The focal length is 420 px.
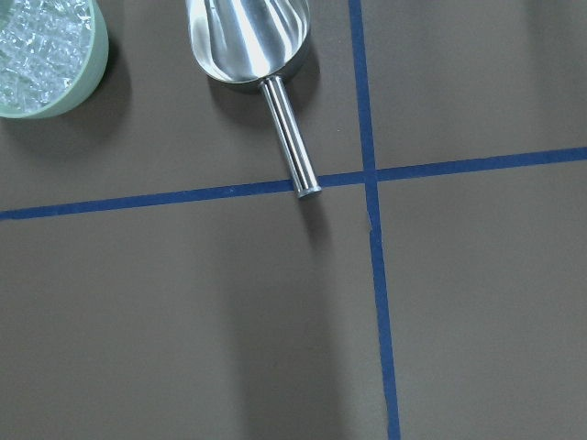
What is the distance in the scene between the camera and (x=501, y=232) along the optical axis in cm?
33.2

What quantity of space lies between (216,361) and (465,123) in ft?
0.94

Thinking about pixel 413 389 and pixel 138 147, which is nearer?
pixel 413 389

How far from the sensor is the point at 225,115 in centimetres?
36.7

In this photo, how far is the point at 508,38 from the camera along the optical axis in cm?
33.2

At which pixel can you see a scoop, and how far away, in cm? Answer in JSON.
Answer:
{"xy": [249, 37], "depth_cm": 33.8}

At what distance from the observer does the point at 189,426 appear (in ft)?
1.21

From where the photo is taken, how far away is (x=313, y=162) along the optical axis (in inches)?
13.99

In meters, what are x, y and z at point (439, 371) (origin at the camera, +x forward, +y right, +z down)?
(0.337, 0.115, 0.122)

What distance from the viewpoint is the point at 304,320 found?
355mm

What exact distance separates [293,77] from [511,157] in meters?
0.19

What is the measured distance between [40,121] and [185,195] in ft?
0.52

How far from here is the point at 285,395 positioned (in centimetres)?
35.6

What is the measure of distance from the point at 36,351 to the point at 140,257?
13.7 centimetres

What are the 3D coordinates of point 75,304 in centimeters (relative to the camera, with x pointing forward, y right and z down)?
(38.7, -20.0, 7.9)

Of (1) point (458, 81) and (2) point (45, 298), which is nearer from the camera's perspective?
(1) point (458, 81)

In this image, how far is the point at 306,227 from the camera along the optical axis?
1.166 ft
